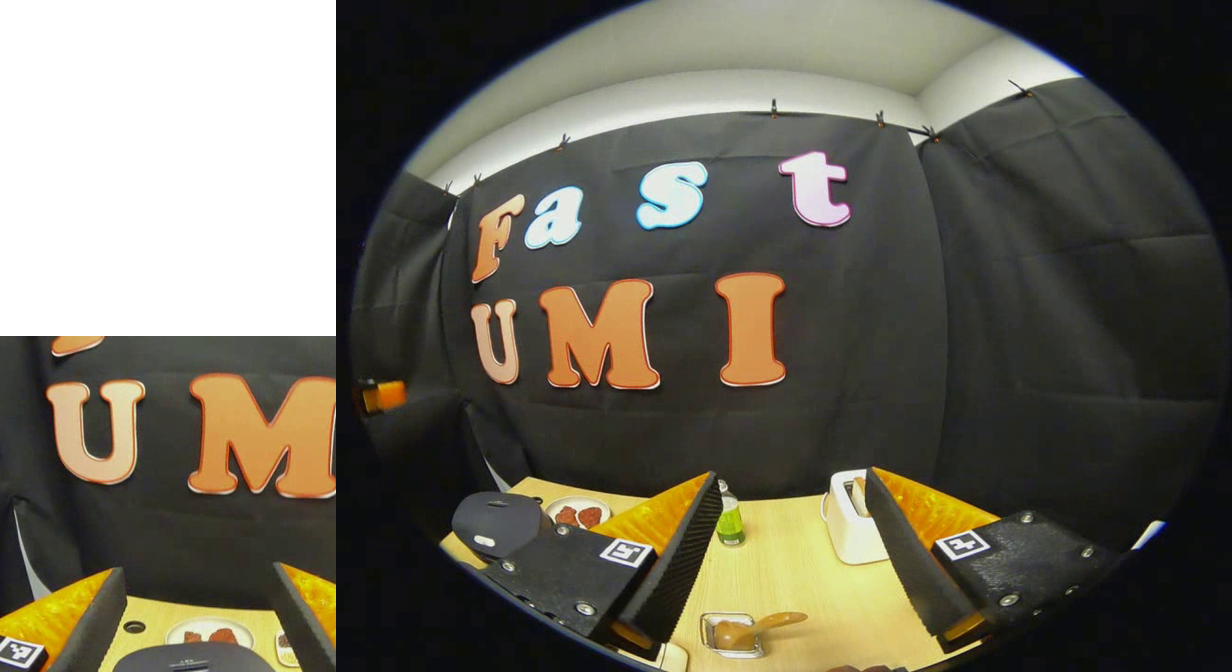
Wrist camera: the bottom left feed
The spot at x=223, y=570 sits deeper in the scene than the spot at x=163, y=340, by 17.2 cm.
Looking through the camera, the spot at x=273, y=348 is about 58.5 cm away.
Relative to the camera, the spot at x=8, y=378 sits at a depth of 83.2 cm.
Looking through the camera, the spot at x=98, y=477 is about 85.6 cm away.
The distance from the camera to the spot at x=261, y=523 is 74.2 cm.
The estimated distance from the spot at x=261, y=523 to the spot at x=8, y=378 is 93.0 cm.
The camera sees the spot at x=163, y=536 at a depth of 85.0 cm.
